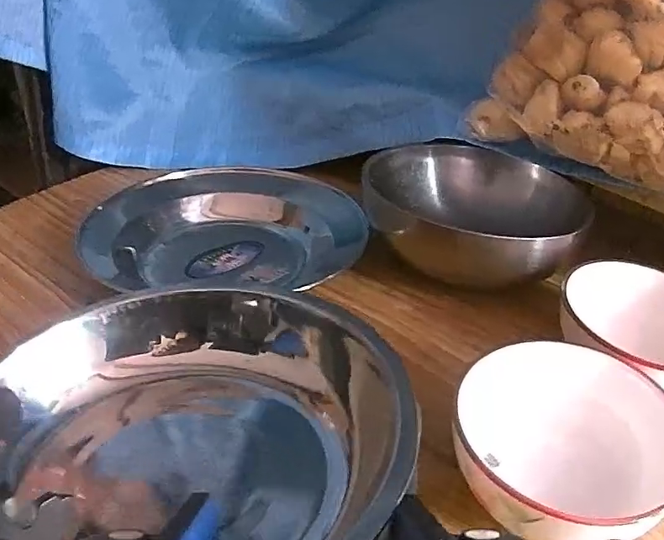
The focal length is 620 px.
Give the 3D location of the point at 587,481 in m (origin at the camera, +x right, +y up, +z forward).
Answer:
(0.091, -0.072, 0.199)

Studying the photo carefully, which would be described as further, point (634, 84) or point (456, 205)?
point (456, 205)

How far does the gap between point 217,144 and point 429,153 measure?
0.18m

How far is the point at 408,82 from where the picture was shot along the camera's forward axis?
420 millimetres

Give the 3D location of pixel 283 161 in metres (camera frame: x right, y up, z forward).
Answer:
(-0.034, 0.079, 0.449)

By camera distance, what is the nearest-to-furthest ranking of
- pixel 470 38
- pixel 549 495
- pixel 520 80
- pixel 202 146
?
pixel 549 495, pixel 520 80, pixel 470 38, pixel 202 146

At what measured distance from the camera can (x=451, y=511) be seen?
0.20m

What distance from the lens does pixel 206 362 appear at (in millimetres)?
212

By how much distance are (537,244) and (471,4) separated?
0.22m

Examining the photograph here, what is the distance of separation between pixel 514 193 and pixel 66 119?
0.31 metres

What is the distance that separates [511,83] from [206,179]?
0.626 feet

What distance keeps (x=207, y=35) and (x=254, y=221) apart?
0.18m

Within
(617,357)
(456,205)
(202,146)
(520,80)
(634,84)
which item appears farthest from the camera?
(202,146)

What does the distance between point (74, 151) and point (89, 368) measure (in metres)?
0.28

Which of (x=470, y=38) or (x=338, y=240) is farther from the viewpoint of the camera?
(x=470, y=38)

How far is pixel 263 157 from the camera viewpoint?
453mm

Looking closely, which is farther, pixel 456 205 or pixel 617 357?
pixel 456 205

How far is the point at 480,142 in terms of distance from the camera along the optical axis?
0.33m

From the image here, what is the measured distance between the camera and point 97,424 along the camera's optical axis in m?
0.19

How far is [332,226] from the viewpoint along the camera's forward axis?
344 mm

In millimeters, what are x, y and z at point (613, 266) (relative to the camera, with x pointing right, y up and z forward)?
(137, 5, 285)

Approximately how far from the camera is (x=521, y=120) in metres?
0.30

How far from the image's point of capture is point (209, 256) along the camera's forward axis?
34.1cm
